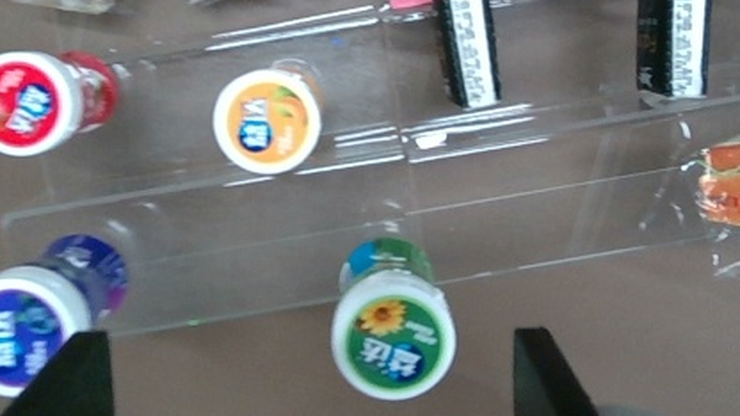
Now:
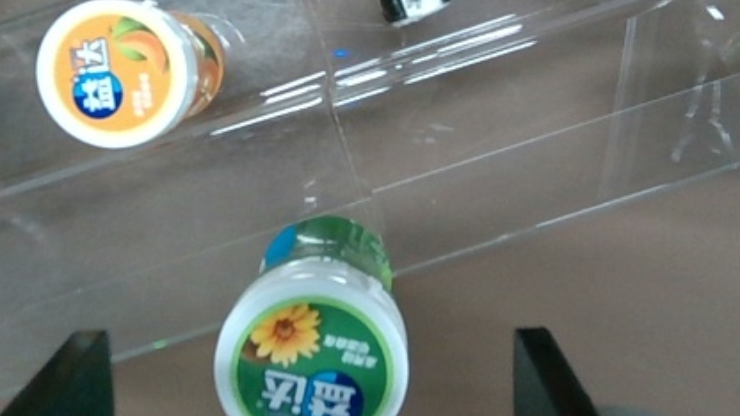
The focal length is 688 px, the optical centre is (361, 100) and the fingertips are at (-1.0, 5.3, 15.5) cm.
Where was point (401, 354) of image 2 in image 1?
[451, 339]
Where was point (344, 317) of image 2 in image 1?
[420, 312]
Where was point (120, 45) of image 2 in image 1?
[276, 105]
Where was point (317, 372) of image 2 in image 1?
[398, 343]
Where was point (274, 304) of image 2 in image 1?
[379, 298]
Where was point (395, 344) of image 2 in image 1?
[448, 332]
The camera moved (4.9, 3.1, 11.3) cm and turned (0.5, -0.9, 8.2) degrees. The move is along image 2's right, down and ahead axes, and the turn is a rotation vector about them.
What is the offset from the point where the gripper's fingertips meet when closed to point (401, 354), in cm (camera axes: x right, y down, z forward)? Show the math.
In image 1: (451, 339)
Lens distortion: small
Without the rotation = (451, 339) rotated by (-0.5, 0.9, -8.2) degrees = (496, 330)
Shift in x = 496 − 401 = 95 px
Pixels from centre = 496 − 361 = 135 px
Depth = (focal length × move right − pixels from centre × move ahead) / shift = (688 × 4.9 − 135 × 11.3) / 95 = (3371.2 − 1525.5) / 95 = 1845.7 / 95 = 19.4 cm
Right of the camera = (x − centre x) × depth / focal length = (401 − 361) × 19.4 / 688 = 1.1 cm
Down from the camera = (y − centre y) × depth / focal length = (354 − 100) × 19.4 / 688 = 7.2 cm
Offset = (right, down, depth) − fingertips = (1.1, 7.2, 19.4) − (-1.0, 5.3, 15.5) = (2.1, 1.9, 3.9) cm
Between the fingers? no
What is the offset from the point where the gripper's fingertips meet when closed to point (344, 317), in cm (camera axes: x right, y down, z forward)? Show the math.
In image 1: (420, 312)
Lens distortion: small
Without the rotation = (420, 312) rotated by (-0.5, 0.9, -8.2) degrees = (461, 308)
Shift in x = 461 − 344 = 117 px
Pixels from centre = 461 − 361 = 100 px
Depth = (focal length × move right − pixels from centre × move ahead) / shift = (688 × 4.9 − 100 × 11.3) / 117 = (3371.2 − 1130) / 117 = 2241.2 / 117 = 19.2 cm
Right of the camera = (x − centre x) × depth / focal length = (344 − 361) × 19.2 / 688 = -0.5 cm
Down from the camera = (y − centre y) × depth / focal length = (317 − 100) × 19.2 / 688 = 6.1 cm
Offset = (right, down, depth) − fingertips = (-0.5, 6.1, 19.2) − (-1.0, 5.3, 15.5) = (0.5, 0.8, 3.7) cm
Between the fingers? no
